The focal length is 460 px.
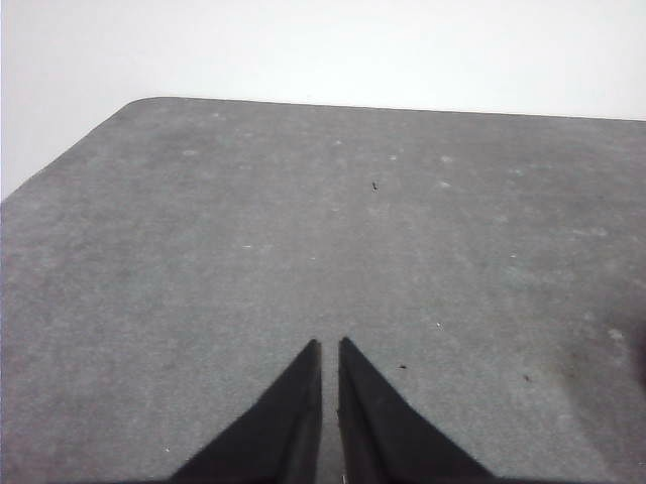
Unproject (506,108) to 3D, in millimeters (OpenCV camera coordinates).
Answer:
(277, -212, 728)

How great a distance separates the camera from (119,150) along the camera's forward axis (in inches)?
20.97

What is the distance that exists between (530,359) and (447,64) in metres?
0.528

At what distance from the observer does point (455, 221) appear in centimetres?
43.0

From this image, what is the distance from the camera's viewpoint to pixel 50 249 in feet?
1.190

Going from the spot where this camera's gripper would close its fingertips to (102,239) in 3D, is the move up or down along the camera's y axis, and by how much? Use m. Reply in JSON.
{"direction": "up", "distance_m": 0.032}

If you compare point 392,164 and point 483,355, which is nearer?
point 483,355

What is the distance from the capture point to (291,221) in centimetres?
41.7

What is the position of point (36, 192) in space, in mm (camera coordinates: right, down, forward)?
(-281, -48, 441)

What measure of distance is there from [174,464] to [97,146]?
43.7 cm

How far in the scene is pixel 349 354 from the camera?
0.111 metres

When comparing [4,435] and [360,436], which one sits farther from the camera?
[4,435]

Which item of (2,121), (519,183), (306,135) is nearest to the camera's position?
(519,183)

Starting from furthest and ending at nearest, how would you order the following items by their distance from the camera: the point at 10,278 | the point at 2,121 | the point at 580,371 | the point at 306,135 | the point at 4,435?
the point at 2,121 > the point at 306,135 > the point at 10,278 > the point at 580,371 > the point at 4,435

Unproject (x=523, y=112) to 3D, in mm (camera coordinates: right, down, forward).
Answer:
(306, -207, 731)

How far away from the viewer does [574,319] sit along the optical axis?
320 millimetres

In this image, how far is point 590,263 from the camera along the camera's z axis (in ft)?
1.244

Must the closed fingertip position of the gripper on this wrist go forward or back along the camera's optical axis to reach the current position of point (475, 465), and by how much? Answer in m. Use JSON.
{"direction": "back", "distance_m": 0.053}

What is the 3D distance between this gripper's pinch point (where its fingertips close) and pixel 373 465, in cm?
4.8

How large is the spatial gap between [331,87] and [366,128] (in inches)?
4.54

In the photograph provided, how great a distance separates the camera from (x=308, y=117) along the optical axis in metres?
0.665

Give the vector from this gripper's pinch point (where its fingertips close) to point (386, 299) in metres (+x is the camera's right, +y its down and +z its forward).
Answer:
(0.039, 0.012, 0.205)

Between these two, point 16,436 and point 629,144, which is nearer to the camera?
point 16,436

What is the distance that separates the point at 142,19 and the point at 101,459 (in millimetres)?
617

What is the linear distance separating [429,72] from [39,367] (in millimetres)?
627

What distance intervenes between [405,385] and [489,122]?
20.67 inches

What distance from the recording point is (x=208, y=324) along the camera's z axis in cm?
30.1
